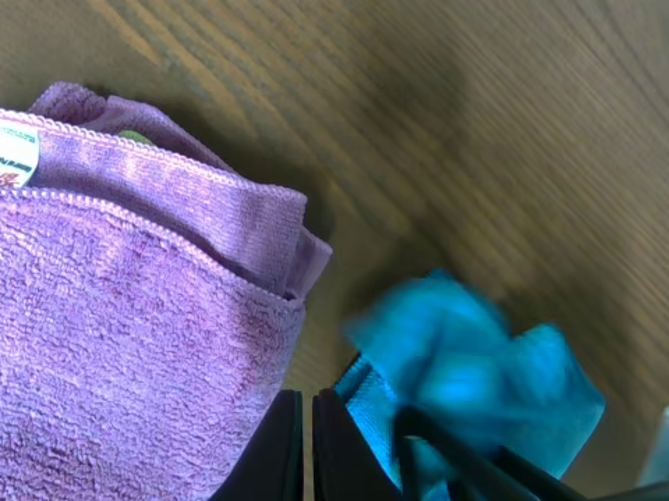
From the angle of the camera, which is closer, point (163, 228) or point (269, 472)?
point (269, 472)

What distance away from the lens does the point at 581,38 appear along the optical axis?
31.1 cm

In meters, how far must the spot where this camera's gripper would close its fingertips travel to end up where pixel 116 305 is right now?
0.10

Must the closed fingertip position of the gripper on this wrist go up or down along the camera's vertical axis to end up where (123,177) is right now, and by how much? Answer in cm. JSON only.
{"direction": "up", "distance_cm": 6.3}

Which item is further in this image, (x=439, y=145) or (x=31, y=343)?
(x=439, y=145)

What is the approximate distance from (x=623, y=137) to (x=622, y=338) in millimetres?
141

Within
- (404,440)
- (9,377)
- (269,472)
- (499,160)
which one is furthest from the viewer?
(499,160)

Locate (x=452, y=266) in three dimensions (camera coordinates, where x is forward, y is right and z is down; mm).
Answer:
(286, 72, 10)

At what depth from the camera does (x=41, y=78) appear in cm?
21.0

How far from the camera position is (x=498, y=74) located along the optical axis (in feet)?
0.96

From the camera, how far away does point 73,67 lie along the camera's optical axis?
21.4 cm

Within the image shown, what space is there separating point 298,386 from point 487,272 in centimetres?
13.8

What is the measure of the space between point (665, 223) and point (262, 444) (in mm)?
371

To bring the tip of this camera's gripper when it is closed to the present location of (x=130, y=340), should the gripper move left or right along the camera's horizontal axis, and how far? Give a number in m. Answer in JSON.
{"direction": "left", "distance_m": 0.070}

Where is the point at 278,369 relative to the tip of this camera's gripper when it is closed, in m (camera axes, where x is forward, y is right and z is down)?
(0.087, -0.015, 0.014)

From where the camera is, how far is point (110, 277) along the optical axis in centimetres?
16.3

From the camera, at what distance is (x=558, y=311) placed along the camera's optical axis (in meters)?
0.31

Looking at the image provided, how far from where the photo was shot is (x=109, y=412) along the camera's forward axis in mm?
168

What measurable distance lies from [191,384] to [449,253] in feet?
0.58

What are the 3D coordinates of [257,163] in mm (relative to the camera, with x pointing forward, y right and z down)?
(245, -43, -48)

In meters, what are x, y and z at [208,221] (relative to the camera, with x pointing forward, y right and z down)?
(0.176, -0.050, -0.011)

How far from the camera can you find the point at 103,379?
167 mm

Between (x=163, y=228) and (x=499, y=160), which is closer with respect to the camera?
(x=163, y=228)

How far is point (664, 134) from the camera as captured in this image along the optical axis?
1.105 feet

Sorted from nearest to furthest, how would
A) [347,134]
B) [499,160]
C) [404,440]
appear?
[404,440] < [347,134] < [499,160]

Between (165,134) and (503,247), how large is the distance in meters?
0.21
